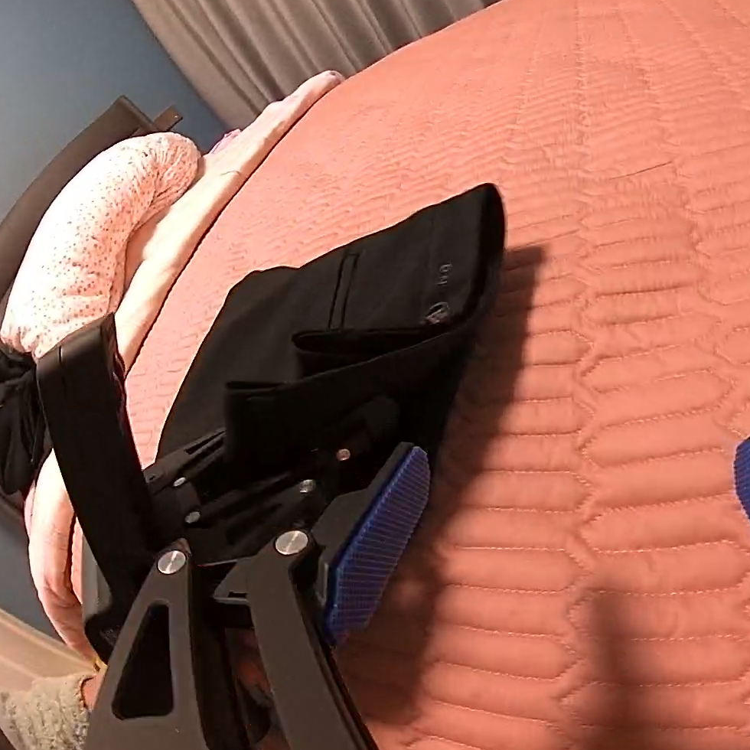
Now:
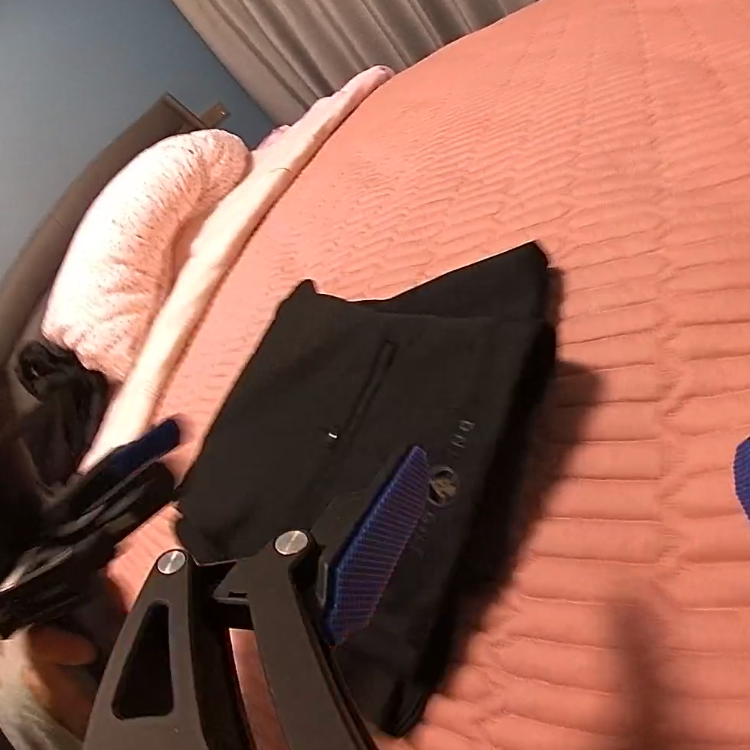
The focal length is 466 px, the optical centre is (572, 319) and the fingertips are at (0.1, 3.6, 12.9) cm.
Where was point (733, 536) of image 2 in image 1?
[646, 484]
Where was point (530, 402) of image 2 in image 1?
[457, 369]
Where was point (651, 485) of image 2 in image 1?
[568, 440]
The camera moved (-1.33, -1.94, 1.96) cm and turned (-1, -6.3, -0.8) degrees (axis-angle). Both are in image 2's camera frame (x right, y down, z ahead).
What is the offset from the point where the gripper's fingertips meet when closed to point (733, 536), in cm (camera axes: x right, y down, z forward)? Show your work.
In image 1: (646, 484)
Lens distortion: too large to triangulate
Depth ≈ 15.0 cm
Right of the camera ≈ 5.9 cm
Down from the camera ≈ 8.0 cm
From the fingertips = (right, down, depth) - fingertips = (5.9, 8.0, 15.0) - (0.1, 3.6, 12.9) = (5.8, 4.4, 2.1) cm
Would closing now pinch that exact spot? no
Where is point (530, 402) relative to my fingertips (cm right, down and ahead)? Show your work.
In image 1: (457, 369)
Lens distortion: small
Without the rotation = (457, 369) rotated by (1, 6.3, 0.8) degrees = (510, 359)
Parallax in y = 359 - 402 = -43 px
Pixels from centre = 359 - 319 = 40 px
Depth = (focal length * move down - pixels from centre * move ahead) / parallax = (466 * (-1.94) - 40 * 1.96) / (-43) = (-904.04 - 78.4) / (-43) = -982.44 / (-43) = 22.8 cm
Right of the camera = (x - centre x) * depth / focal length = (530 - 572) * 22.8 / 466 = -2.1 cm
Down from the camera = (y - centre y) * depth / focal length = (402 - 319) * 22.8 / 466 = 4.1 cm
From the fingertips = (right, down, depth) - fingertips = (-2.1, 4.1, 22.8) - (0.1, 3.6, 12.9) = (-2.2, 0.5, 9.9) cm
Would closing now pinch that exact spot? no
